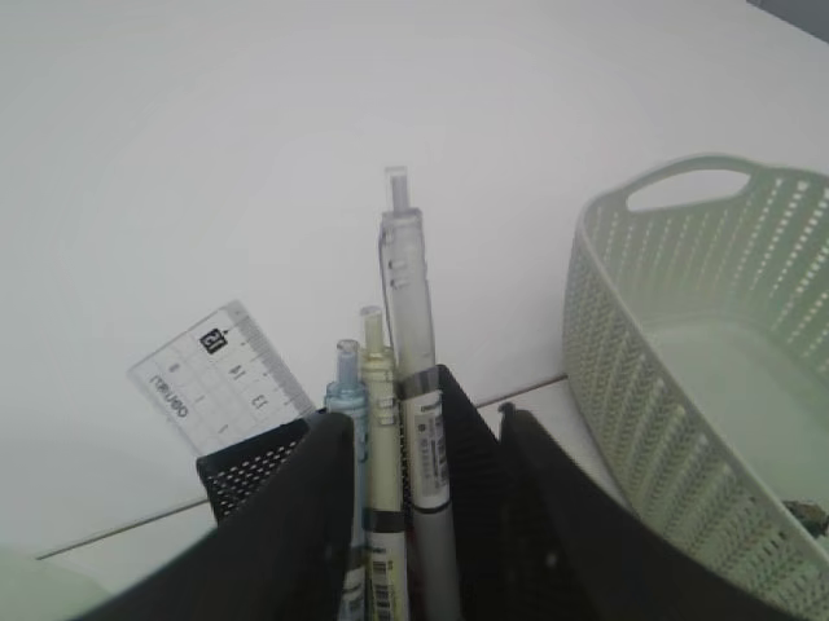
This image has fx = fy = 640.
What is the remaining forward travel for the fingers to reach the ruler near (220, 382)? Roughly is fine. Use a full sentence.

The ruler near (220, 382) lies ahead of the gripper tips, along the gripper axis, by 3 cm.

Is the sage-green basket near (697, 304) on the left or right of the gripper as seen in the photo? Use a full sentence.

With the gripper as reference, the sage-green basket near (697, 304) sits to the right.

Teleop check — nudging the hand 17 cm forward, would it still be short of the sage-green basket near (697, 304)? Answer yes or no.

yes

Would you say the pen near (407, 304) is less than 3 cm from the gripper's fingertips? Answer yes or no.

no

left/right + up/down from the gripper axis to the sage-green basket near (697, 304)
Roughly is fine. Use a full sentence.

To line the gripper up with the sage-green basket near (697, 304) in its own frame, it should move 15 cm right and 6 cm down.

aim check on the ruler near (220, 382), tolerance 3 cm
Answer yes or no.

no

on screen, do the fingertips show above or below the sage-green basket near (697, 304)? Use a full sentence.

The fingertips appear below the sage-green basket near (697, 304) in the 2D image.

